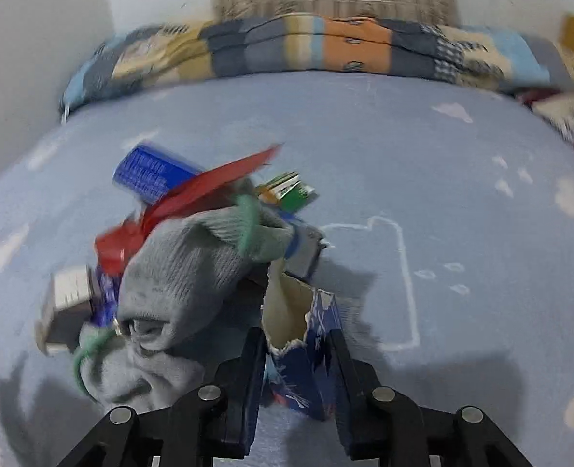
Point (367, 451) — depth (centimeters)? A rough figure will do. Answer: 6 cm
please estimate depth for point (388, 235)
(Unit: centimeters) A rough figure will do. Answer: 25 cm
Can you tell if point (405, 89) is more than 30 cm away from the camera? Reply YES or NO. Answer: YES
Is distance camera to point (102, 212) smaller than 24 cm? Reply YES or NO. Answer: NO
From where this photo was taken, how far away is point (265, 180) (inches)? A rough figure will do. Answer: 13 in
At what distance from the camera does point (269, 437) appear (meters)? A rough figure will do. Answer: 0.14 m
